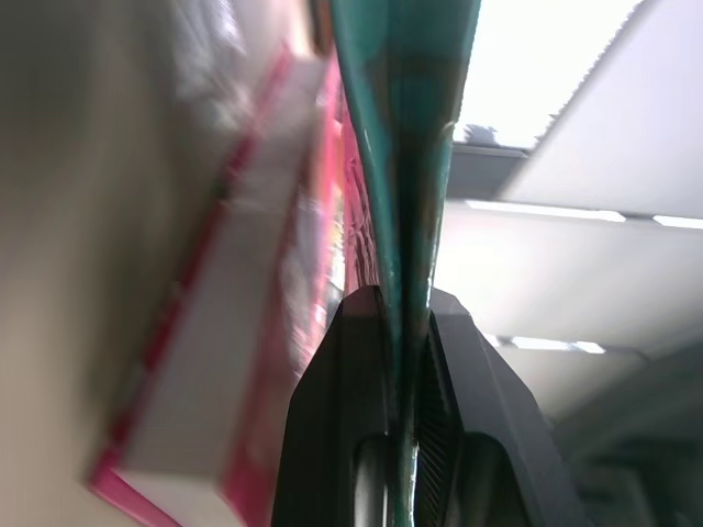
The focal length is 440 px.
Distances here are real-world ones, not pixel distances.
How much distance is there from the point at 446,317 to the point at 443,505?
2.9 cm

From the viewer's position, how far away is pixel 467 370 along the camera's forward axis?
0.065m

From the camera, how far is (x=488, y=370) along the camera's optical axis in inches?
2.59

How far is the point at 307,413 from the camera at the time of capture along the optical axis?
6.4 centimetres

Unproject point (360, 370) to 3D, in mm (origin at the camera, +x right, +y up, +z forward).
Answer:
(1, -17, 69)

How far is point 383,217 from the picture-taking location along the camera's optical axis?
0.213 feet

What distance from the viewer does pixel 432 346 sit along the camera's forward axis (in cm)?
6.8

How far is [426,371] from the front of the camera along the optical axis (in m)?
0.068

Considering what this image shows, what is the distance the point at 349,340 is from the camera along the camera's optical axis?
0.239ft

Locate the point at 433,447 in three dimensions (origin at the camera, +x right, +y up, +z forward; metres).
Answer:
(0.012, -0.028, 0.066)

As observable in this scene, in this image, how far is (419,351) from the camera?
71 millimetres

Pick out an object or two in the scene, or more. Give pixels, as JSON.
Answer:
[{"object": "pink book", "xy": [220, 362]}]
